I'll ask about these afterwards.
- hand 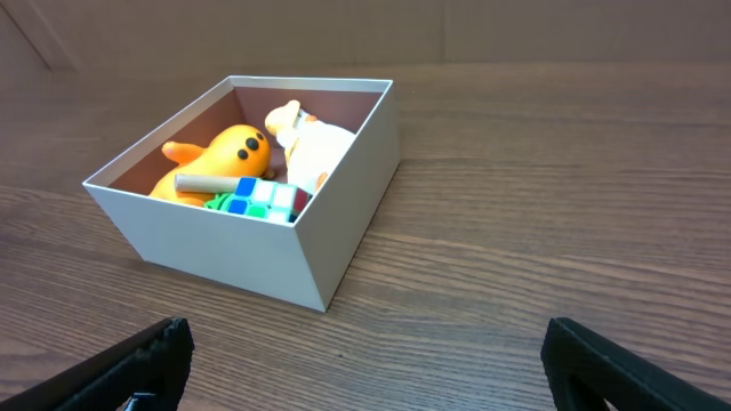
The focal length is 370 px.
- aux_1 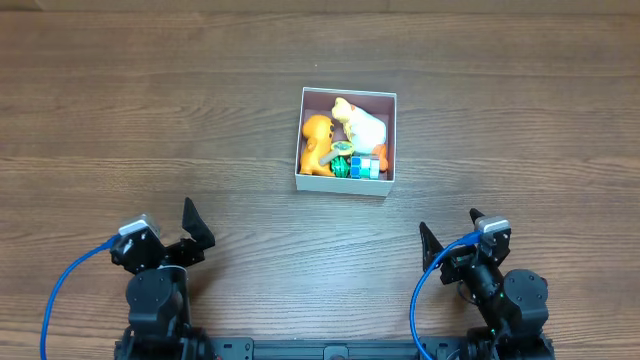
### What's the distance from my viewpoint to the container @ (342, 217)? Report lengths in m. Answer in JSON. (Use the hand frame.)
{"answer_m": 0.270}

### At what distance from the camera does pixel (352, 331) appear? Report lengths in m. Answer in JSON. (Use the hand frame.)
{"answer_m": 0.258}

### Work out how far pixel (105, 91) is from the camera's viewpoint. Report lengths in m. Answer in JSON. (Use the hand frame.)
{"answer_m": 0.699}

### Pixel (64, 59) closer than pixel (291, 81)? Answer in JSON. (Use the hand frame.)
{"answer": false}

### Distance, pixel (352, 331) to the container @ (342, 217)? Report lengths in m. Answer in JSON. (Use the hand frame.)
{"answer_m": 0.080}

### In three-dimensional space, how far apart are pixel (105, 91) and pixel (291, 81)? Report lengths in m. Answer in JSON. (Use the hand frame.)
{"answer_m": 0.535}

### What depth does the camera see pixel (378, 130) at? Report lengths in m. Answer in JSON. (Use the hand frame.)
{"answer_m": 0.315}

